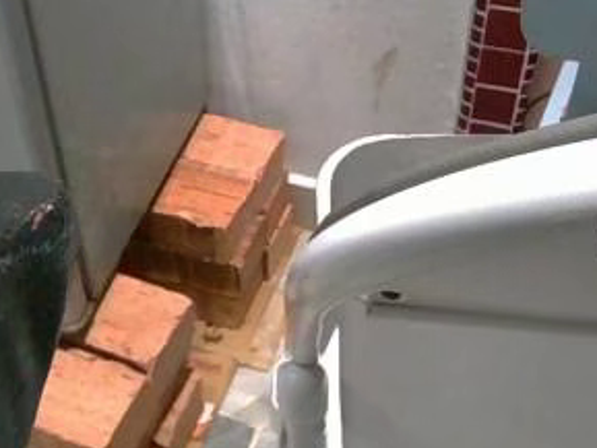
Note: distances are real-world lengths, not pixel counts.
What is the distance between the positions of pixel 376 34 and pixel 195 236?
311mm

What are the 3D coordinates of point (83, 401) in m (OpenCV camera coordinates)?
(-0.194, 0.160, 0.753)

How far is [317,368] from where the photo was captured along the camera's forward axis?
14.46 inches

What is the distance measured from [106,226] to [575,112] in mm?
448

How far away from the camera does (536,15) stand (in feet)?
2.188

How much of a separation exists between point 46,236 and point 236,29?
94.4cm

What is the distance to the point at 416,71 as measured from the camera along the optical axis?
3.152ft

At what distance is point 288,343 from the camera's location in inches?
13.56

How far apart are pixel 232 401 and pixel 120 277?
0.716 feet

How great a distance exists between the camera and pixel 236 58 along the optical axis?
102.7 cm

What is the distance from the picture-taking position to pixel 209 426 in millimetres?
948

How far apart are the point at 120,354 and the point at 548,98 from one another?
0.540 meters

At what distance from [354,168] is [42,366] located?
554 mm

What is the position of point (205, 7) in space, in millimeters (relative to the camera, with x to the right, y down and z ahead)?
(-113, -261, 982)

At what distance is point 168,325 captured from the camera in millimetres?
813

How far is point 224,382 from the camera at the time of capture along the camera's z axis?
0.978 meters

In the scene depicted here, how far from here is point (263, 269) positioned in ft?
3.473

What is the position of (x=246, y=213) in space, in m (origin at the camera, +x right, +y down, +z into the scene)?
(-0.060, -0.013, 0.955)
